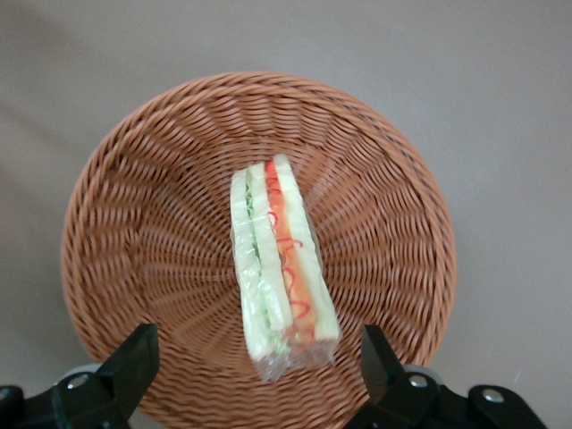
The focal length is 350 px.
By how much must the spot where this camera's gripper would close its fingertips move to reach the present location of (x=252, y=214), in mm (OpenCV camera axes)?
(-12, -55, 73)

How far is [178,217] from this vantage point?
0.959 ft

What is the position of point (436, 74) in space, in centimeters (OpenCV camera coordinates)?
(11.7, -11.5, 27.3)

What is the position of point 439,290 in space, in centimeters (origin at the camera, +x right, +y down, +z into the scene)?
(10.9, 5.2, 25.0)

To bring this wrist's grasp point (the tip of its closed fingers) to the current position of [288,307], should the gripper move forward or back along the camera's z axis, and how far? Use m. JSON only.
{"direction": "forward", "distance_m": 0.024}

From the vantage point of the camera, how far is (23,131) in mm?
295

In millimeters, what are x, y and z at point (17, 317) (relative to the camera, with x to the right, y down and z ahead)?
(-259, 94, 329)

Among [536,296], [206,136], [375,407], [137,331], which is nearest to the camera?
[375,407]

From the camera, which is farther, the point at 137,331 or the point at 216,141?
the point at 216,141

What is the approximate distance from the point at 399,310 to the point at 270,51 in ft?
0.76

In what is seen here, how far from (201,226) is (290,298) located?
0.431 ft

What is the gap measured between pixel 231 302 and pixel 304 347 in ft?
0.43

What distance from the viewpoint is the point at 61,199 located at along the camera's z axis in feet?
1.00

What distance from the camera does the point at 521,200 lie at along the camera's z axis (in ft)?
0.95

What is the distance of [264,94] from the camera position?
0.23 metres

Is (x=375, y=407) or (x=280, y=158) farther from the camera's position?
(x=280, y=158)

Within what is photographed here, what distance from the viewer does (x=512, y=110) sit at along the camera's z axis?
10.85 inches

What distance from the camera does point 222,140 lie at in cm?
27.6

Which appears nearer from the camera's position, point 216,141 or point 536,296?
point 216,141

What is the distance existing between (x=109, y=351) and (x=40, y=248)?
12.3 cm

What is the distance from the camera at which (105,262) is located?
280mm

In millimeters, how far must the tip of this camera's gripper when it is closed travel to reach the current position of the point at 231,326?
149

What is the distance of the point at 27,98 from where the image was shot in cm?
29.0

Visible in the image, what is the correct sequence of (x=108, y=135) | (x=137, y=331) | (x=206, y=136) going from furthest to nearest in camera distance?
1. (x=206, y=136)
2. (x=108, y=135)
3. (x=137, y=331)

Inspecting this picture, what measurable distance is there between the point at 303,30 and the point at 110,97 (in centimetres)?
16.8

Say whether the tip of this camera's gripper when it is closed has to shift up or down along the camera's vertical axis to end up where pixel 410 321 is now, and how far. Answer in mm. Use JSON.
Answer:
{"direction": "down", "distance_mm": 28}

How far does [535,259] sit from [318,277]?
0.22m
